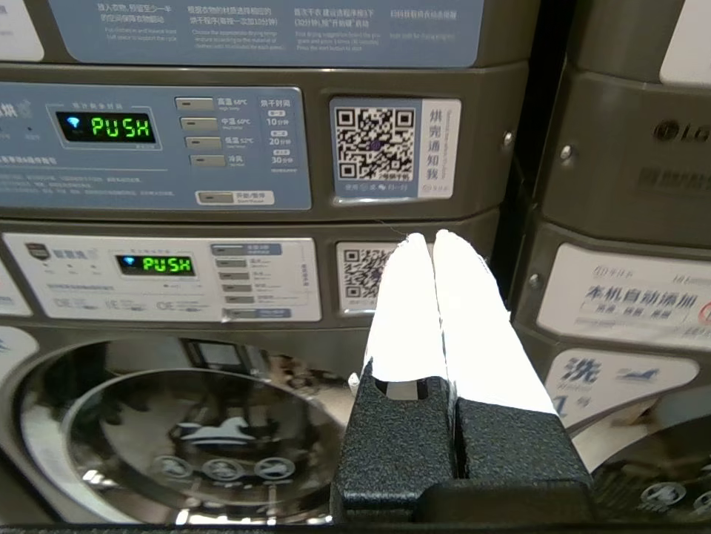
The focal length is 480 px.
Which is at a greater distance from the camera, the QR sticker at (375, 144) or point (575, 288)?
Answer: point (575, 288)
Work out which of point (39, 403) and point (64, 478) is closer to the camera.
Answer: point (39, 403)
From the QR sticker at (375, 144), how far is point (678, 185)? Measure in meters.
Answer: 0.240 metres
